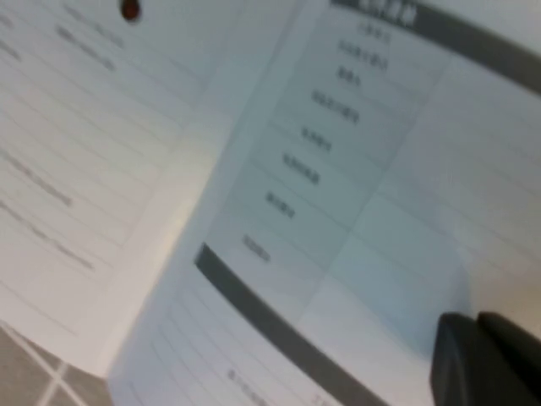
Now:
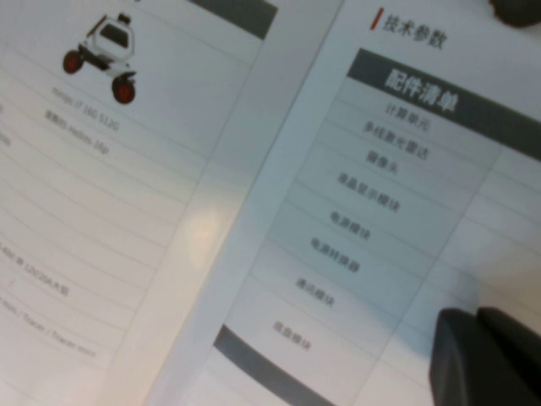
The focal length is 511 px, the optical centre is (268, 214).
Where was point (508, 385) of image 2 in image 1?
on the gripper
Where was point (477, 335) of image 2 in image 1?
on the gripper
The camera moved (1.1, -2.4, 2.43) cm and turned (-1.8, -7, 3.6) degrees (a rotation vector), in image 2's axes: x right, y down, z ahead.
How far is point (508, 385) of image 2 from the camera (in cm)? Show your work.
Match in image 1: it moves with the camera, so can't triangulate
Depth ≈ 8.4 cm
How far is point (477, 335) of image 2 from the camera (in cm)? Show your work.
Match in image 1: it moves with the camera, so can't triangulate
Depth ≈ 10.1 cm
